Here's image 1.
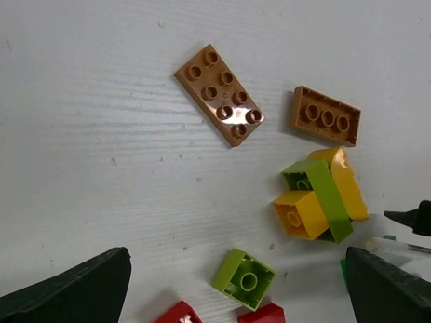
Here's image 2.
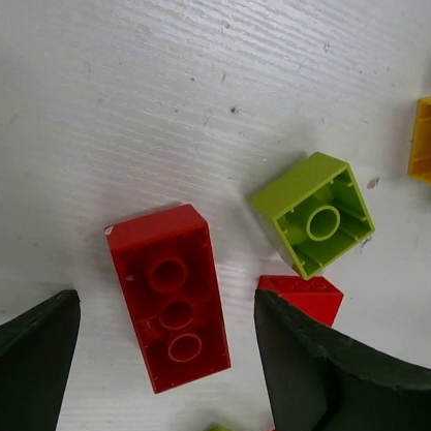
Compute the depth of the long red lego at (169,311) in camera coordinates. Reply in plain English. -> Around 143 millimetres.
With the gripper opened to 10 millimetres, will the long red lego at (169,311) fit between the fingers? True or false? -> False
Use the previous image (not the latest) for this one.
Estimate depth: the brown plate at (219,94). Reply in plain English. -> 246 millimetres, roughly.
